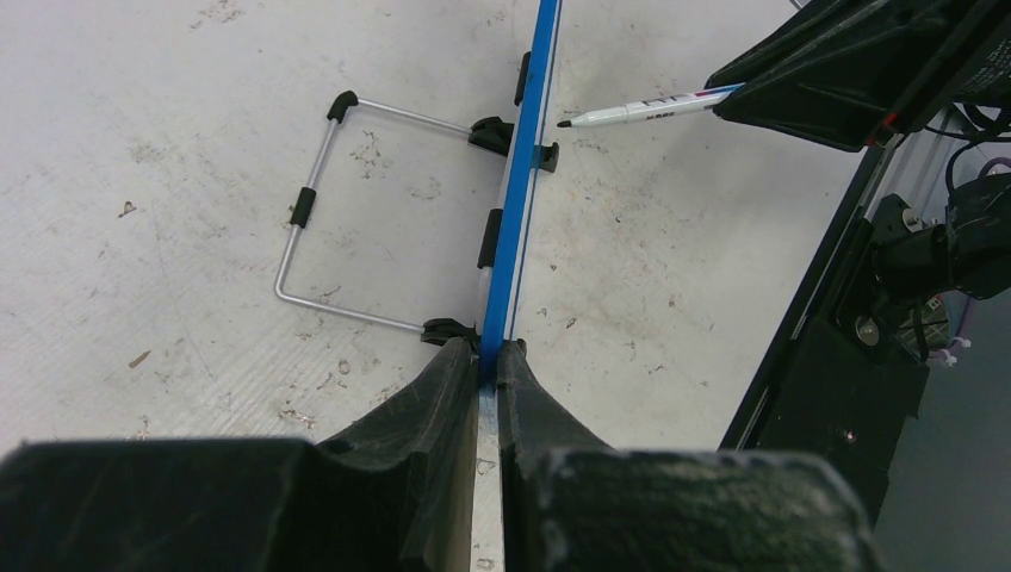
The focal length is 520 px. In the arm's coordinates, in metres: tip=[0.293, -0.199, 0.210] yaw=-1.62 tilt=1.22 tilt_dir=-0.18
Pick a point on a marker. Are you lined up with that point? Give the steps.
Marker: pixel (682, 104)
Going straight down, the gripper lands at: (387, 407)
Offset right in the image ≈ 0.113 m
Offset up in the image ≈ 0.142 m
Image right, in the arm's axes = (cos(yaw), sin(yaw)) = (cos(-1.62), sin(-1.62)) = (-0.049, -0.999)
Image up, in the arm's axes = (-sin(yaw), cos(yaw)) = (0.999, -0.049)
Move = offset right · image right + offset up · image up = 0.113 · (-0.049, -0.999) + 0.142 · (0.999, -0.049) = (0.136, -0.120) m
Target = tip + move = (0.293, -0.199) + (0.136, -0.120) = (0.429, -0.319) m
Distance to move = √(0.136² + (-0.120)²) = 0.181 m
Lined up (within 0.02 m)? 0.181 ≥ 0.02, so no
